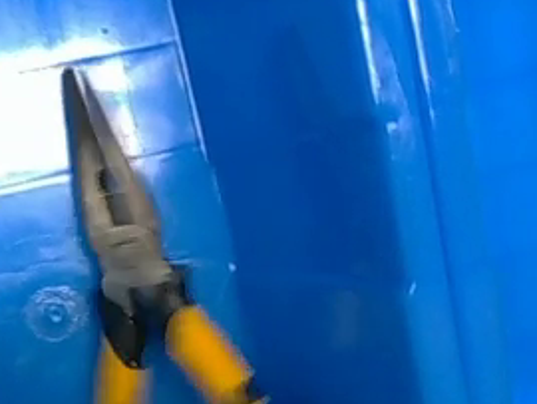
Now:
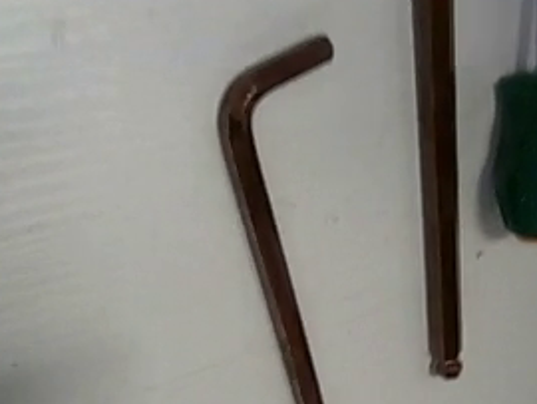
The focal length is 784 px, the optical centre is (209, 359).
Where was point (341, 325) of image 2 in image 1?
out of view
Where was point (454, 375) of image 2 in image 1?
out of view
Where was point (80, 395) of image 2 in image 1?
out of view
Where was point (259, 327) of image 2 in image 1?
out of view
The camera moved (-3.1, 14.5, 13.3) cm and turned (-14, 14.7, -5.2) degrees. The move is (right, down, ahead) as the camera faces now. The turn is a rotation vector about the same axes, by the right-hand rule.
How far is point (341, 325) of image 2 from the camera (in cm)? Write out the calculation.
In image 1: out of view, so can't triangulate
Depth by eye ≈ 28.4 cm
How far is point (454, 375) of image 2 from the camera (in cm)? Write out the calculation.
In image 1: out of view, so can't triangulate
Depth by eye ≈ 31.8 cm
